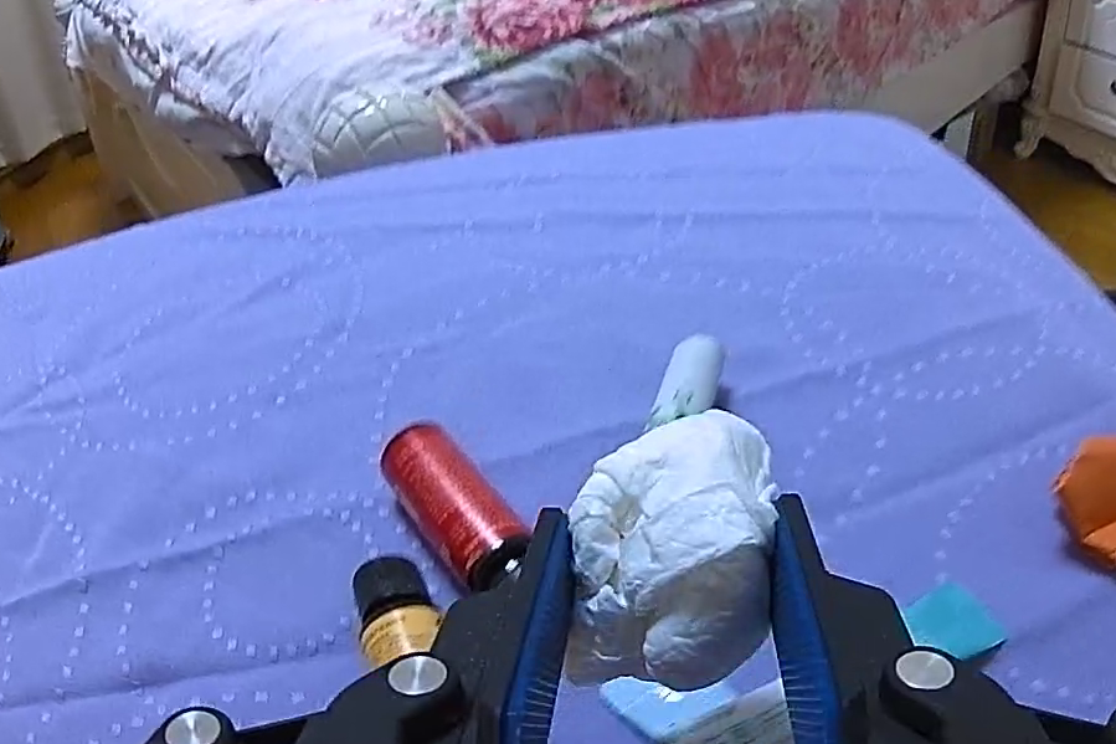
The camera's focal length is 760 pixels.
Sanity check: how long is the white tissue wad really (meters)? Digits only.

0.040

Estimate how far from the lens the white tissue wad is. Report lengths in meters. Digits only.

0.105

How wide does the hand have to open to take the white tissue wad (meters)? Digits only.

0.028

